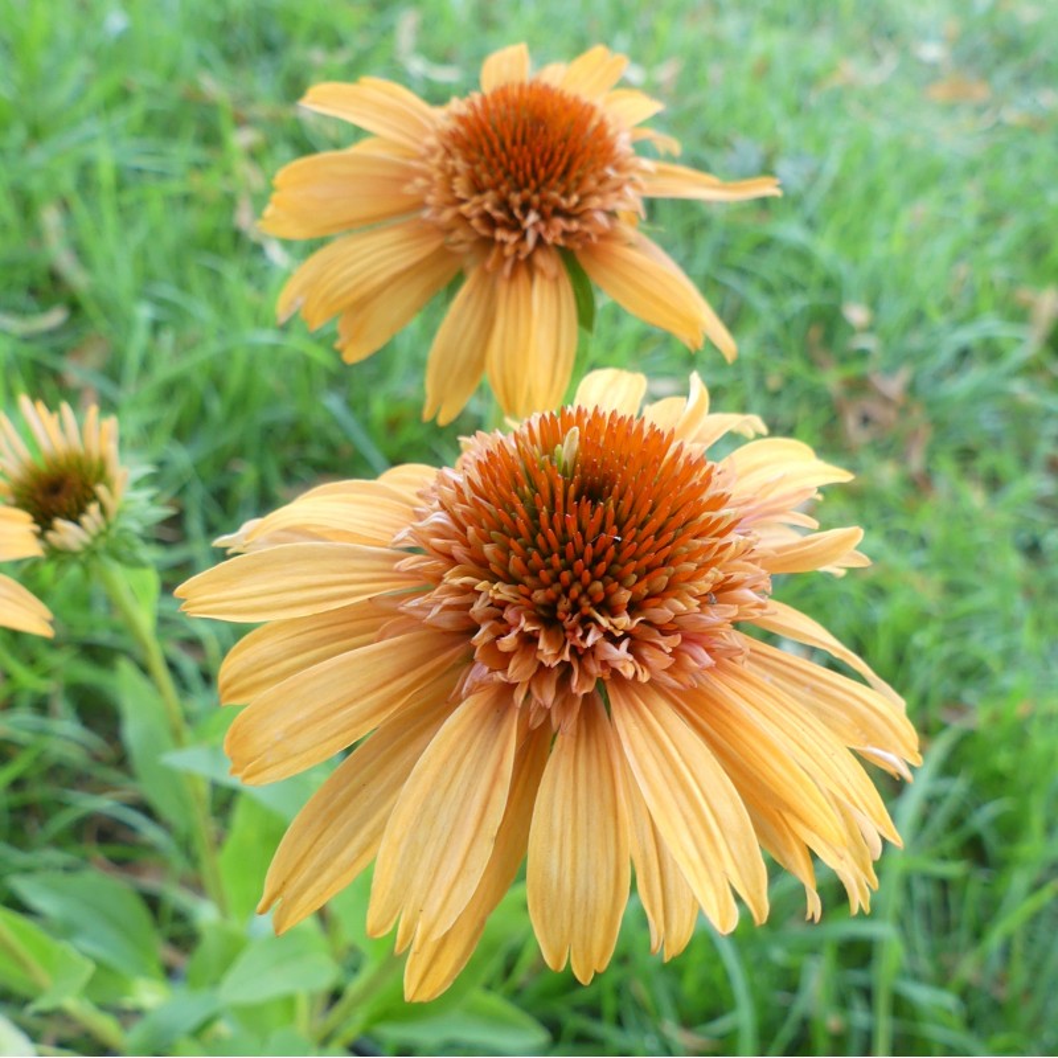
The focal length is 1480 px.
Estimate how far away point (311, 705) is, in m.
0.196
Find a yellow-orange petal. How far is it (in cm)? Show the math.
Location: (579, 848)
Opposite edges: (577, 977), (593, 694)
Size in pixels = √((593 − 577)² + (977 − 694)²) = 283 px
True size ≈ 3.6 cm
Distance = focal length × true size ÷ size in pixels = 1480 × 3.6 ÷ 283 = 18.8 cm
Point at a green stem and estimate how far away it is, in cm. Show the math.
Location: (175, 721)
Opposite edges: (119, 568), (225, 914)
Size in pixels = √((225 − 119)² + (914 − 568)²) = 362 px
True size ≈ 6.3 cm
Distance = focal length × true size ÷ size in pixels = 1480 × 6.3 ÷ 362 = 25.8 cm
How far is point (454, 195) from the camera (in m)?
0.265
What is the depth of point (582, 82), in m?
0.292
